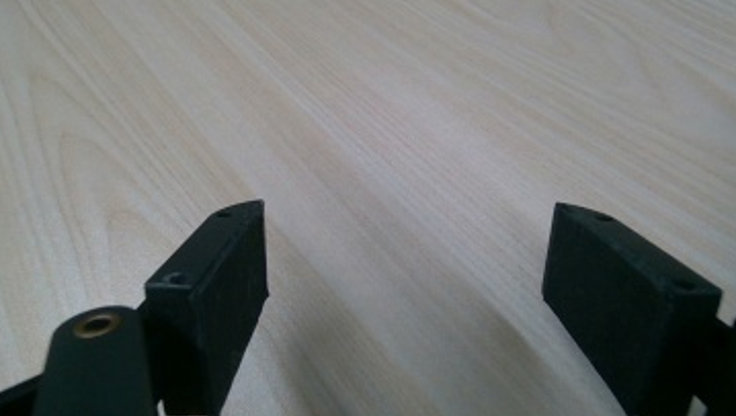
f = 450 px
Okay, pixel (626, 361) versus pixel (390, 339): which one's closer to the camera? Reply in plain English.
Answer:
Out of pixel (626, 361) and pixel (390, 339), closest to the camera is pixel (626, 361).
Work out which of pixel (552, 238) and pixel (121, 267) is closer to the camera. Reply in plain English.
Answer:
Comparing how far pixel (552, 238) and pixel (121, 267) are from the camera, the nearer is pixel (552, 238).
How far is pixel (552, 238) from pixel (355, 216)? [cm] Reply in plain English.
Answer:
The segment joining pixel (552, 238) and pixel (355, 216) has a length of 5.8 centimetres.
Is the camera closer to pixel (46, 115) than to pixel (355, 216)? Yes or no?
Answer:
No
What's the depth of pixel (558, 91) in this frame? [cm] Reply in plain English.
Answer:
Seen from the camera, pixel (558, 91) lies at a depth of 15.8 centimetres.
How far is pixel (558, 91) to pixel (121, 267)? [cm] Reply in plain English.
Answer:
The distance of pixel (558, 91) from pixel (121, 267) is about 15.4 centimetres.
